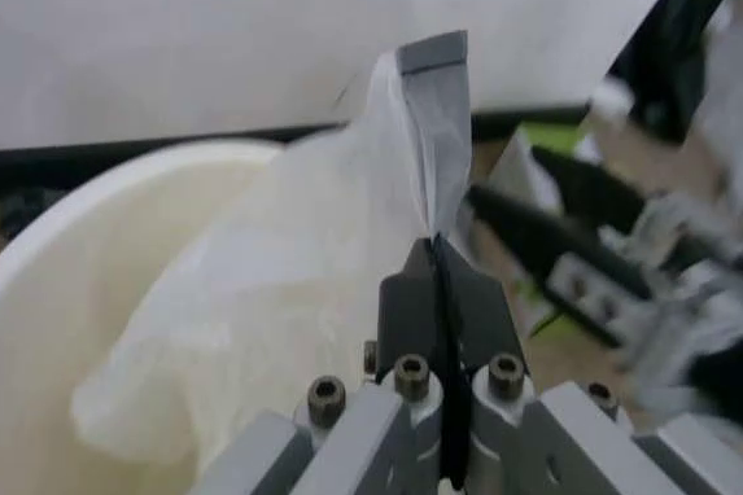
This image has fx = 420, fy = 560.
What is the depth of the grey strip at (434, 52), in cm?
16.6
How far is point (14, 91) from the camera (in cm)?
38.8
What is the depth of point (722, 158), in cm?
90.4
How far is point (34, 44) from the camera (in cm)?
36.6
